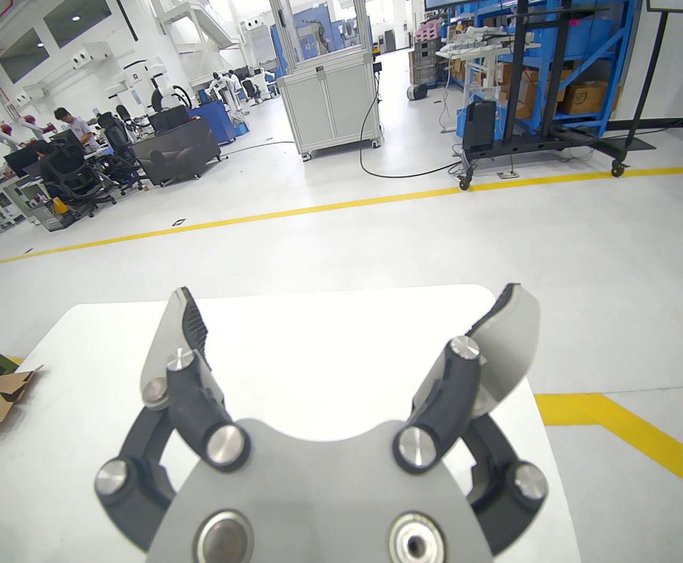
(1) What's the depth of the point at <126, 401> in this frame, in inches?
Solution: 16.3in or so.
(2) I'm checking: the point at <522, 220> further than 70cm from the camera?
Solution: yes
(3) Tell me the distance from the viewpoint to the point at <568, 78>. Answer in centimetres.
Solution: It's 175.0cm away.
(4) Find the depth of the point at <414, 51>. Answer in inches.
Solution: Roughly 160.7in from the viewpoint.
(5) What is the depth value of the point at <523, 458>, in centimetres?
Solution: The point at <523, 458> sits about 24.8cm away.
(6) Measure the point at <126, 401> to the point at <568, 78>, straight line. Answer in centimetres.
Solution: Just about 306.3cm.
